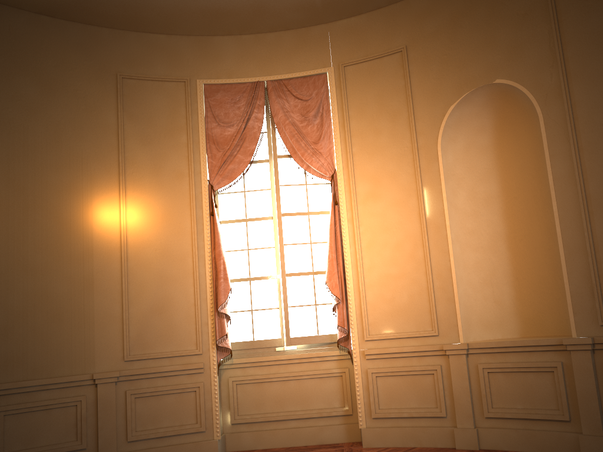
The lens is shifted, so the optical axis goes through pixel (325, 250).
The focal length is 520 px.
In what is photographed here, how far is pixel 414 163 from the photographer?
4951 mm

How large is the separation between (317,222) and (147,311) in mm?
1870

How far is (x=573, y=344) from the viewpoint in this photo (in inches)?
156

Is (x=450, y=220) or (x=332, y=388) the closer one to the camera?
(x=450, y=220)

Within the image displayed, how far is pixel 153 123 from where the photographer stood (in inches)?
206

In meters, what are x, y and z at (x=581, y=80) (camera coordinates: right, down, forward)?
(1.99, -1.32, 4.06)

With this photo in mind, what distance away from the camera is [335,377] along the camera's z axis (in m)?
5.20

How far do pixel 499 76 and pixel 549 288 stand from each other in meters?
1.91

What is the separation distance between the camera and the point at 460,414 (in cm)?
451

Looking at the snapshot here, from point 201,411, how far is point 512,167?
3.70m

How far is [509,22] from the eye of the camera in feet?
14.9

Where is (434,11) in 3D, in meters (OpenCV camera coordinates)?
(1.05, -2.29, 5.00)

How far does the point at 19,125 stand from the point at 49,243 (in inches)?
43.3

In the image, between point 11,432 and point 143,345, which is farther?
point 143,345

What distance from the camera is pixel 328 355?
5.19 metres

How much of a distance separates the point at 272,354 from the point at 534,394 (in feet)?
8.01

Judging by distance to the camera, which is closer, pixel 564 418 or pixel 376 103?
pixel 564 418

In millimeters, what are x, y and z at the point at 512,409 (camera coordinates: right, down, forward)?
(1541, 1318, 4304)

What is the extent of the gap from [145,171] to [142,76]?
99 cm

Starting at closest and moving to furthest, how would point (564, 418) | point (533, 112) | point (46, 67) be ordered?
point (564, 418) < point (533, 112) < point (46, 67)

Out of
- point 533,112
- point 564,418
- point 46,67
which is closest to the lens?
point 564,418

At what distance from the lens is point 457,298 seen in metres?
4.65

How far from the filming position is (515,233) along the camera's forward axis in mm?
4851
